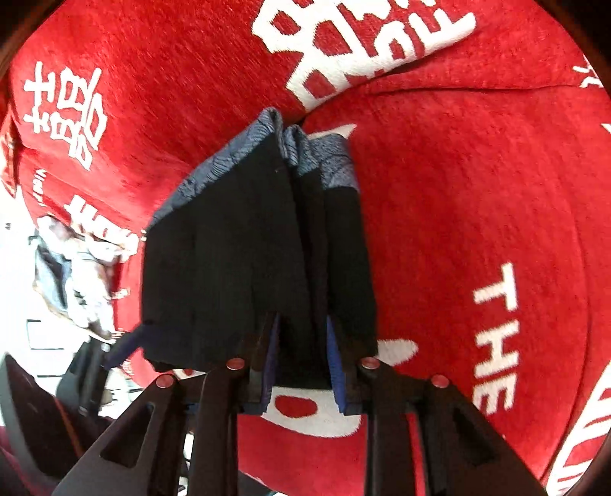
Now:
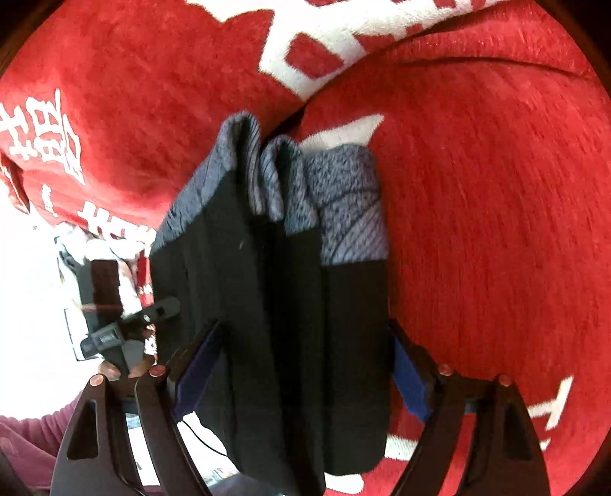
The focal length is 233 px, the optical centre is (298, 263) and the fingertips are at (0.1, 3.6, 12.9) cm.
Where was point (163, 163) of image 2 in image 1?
[191, 147]
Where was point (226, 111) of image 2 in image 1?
[257, 111]
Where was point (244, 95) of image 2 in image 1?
[272, 102]
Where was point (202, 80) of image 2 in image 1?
[246, 88]
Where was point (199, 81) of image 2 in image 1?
[243, 88]
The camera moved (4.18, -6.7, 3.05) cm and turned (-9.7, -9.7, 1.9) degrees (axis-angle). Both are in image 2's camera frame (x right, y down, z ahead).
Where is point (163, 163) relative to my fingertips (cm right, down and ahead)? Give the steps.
Match in image 1: (191, 147)
Lens distortion: large, but it has little effect on this depth
With the camera's turn undone = (191, 147) rotated by (9.7, 9.7, -1.9) degrees = (223, 106)
Shift in x = 223 - 163 = 60 px
Pixels from centre = 223 - 298 = -75 px
Depth = (focal length * move right - pixels from centre * move ahead) / shift = (233 * 4.18 - (-75) * 3.05) / 60 = (973.94 - (-228.75)) / 60 = 1202.69 / 60 = 20.0 cm
Right of the camera ≈ -14.4 cm
Down from the camera ≈ -10.7 cm
Offset = (right, down, depth) - fingertips = (-14.4, -10.7, 20.0) - (0.1, 3.6, 12.9) = (-14.5, -14.3, 7.1) cm
Between the fingers? no
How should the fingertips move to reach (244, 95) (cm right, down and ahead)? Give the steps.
Match in image 1: (272, 102)
Lens distortion: too large to triangulate
Depth ≈ 13.9 cm
Right of the camera ≈ -4.1 cm
Down from the camera ≈ -12.8 cm
Offset = (right, down, depth) - fingertips = (-4.1, -12.8, 13.9) - (0.1, 3.6, 12.9) = (-4.2, -16.4, 1.0) cm
Between the fingers? no
